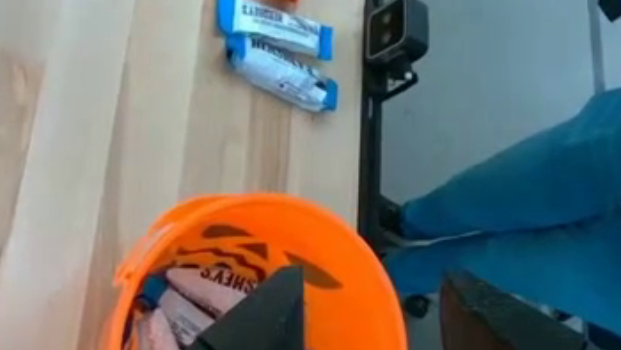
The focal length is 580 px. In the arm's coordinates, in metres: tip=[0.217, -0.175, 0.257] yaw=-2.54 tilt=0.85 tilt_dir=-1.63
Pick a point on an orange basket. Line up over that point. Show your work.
Orange basket: pixel (252, 233)
Going straight down, the gripper lands at: (71, 338)
Error right in the image ≈ 0.074 m
Error up in the image ≈ 0.055 m
Image right, in the arm's axes = (cos(yaw), sin(yaw)) = (cos(-2.54), sin(-2.54)) = (-0.824, -0.566)
Image up, in the arm's axes = (-sin(yaw), cos(yaw)) = (0.566, -0.824)
Move = error right × image right + error up × image up = 0.074 × (-0.824, -0.566) + 0.055 × (0.566, -0.824) = (-0.030, -0.087) m
Goal = tip + move = (0.217, -0.175) + (-0.030, -0.087) = (0.187, -0.262) m
Distance to move = √((-0.030)² + (-0.087)²) = 0.092 m
Lined up already (within 0.02 m)? 0.092 ≥ 0.02, so no
